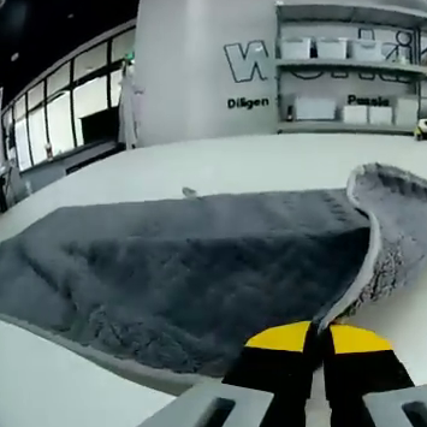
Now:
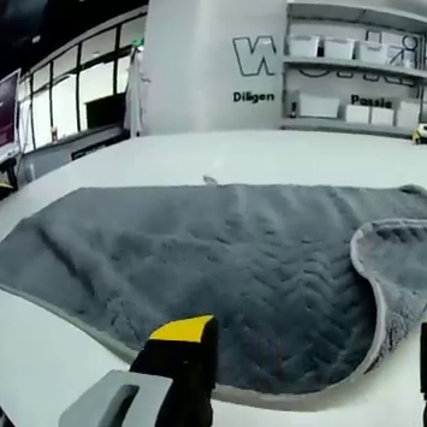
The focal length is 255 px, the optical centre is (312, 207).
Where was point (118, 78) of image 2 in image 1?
[112, 92]
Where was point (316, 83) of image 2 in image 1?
[311, 85]
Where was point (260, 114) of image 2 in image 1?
[256, 120]
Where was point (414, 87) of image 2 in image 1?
[411, 83]
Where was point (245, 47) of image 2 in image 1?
[237, 53]
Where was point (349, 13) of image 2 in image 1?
[340, 12]
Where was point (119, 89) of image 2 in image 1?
[113, 103]
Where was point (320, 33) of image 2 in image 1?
[312, 34]
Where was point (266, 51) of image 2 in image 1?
[258, 55]
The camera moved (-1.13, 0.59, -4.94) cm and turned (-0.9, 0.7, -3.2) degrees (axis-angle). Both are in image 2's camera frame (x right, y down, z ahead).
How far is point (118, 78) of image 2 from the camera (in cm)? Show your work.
In image 1: (112, 92)
Lens distortion: too large to triangulate
Depth ≈ 259.1 cm
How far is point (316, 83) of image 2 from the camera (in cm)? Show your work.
In image 1: (311, 85)
Lens distortion: too large to triangulate
Depth ≈ 251.3 cm
